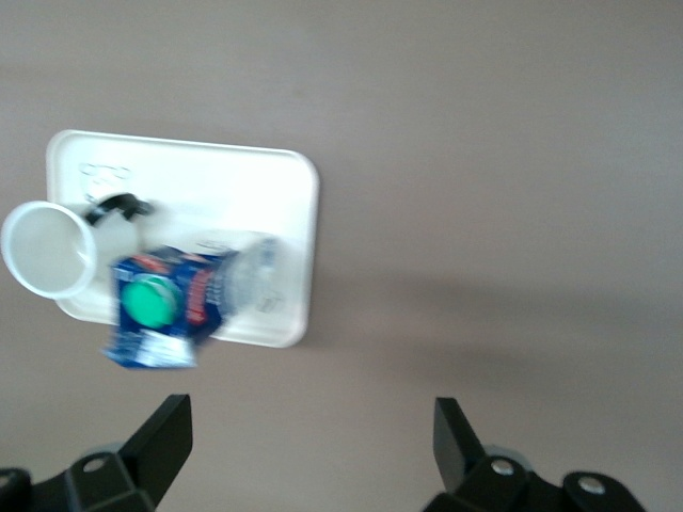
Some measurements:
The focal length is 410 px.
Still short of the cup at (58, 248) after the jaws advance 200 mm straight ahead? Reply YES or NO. YES
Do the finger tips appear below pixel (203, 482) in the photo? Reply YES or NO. NO
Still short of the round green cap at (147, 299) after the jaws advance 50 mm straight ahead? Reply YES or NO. YES
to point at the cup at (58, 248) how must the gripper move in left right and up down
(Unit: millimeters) 297 mm left / 37 mm up
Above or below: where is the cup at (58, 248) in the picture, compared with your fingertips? above
